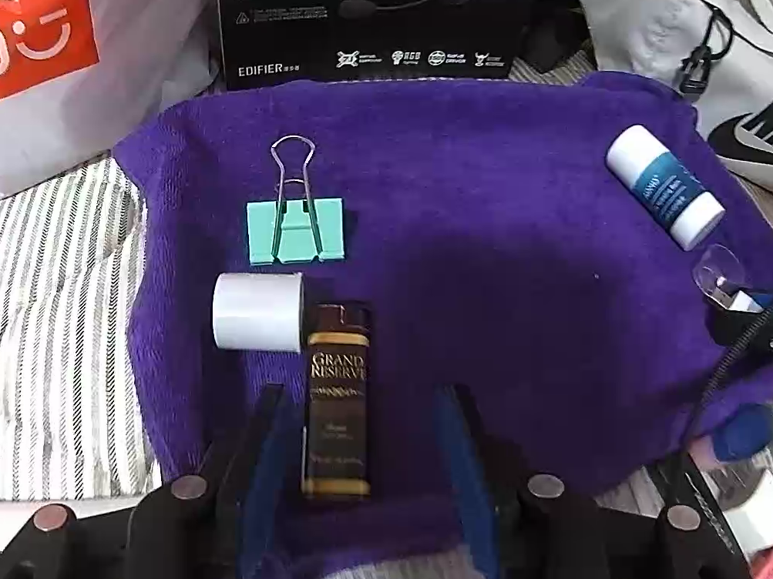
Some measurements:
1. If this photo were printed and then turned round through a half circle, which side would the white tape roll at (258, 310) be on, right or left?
Right.
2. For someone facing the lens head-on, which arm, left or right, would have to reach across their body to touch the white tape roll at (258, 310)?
Left.
